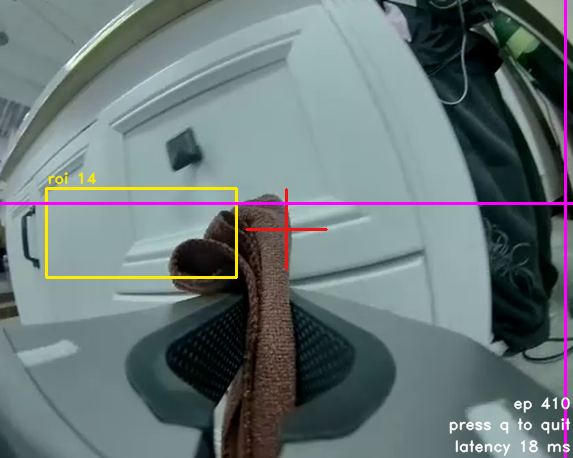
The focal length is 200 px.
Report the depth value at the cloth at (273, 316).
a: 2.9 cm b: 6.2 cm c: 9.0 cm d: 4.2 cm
c
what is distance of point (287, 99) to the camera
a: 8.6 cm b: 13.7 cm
b
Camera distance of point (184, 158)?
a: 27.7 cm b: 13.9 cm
b
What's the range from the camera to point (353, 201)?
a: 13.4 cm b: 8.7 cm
a
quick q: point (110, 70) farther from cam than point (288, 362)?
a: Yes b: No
a
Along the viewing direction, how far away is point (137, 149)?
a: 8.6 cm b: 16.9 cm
b
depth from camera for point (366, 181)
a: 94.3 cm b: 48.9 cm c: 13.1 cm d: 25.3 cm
c
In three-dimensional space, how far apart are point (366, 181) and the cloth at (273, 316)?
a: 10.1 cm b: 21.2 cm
a
